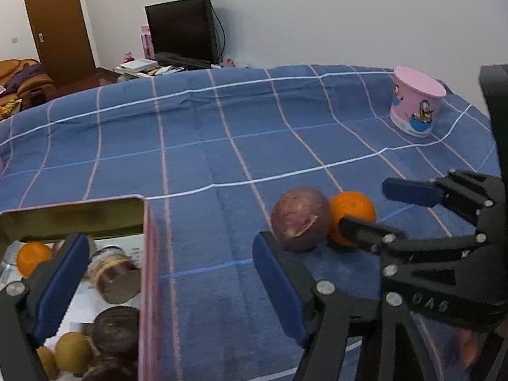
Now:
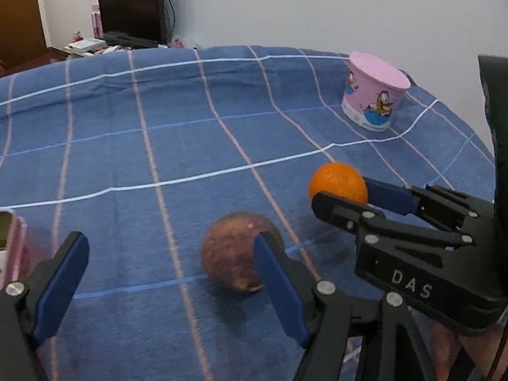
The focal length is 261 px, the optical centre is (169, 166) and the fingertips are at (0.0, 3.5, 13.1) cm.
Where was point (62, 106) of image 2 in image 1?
[150, 117]
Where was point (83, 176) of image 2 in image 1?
[184, 175]
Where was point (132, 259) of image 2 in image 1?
[241, 239]
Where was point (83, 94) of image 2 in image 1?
[171, 107]
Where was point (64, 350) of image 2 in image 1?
[188, 317]
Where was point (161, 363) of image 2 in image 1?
[275, 319]
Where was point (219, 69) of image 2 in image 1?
[287, 86]
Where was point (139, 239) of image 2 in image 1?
[245, 224]
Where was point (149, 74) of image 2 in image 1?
[228, 91]
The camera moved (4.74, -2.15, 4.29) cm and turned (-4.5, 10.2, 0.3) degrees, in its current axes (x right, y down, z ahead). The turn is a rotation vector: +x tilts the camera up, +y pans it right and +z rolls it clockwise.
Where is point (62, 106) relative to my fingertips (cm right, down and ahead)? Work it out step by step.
In image 1: (150, 117)
Lens distortion: too large to triangulate
Estimated depth ≈ 30.9 cm
Right of the camera ≈ -13.9 cm
Down from the camera ≈ -7.7 cm
Offset = (right, down, depth) − fingertips = (-13.9, -7.7, 30.9) − (0.0, 3.5, 13.1) = (-13.9, -11.2, 17.8) cm
Between the fingers? no
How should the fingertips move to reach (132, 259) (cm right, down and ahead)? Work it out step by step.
In image 1: (241, 239)
Lens distortion: too large to triangulate
Estimated depth ≈ 17.0 cm
Right of the camera ≈ -2.5 cm
Down from the camera ≈ 6.4 cm
Offset = (right, down, depth) − fingertips = (-2.5, 6.4, 17.0) − (0.0, 3.5, 13.1) = (-2.5, 2.9, 3.9) cm
Between the fingers? no
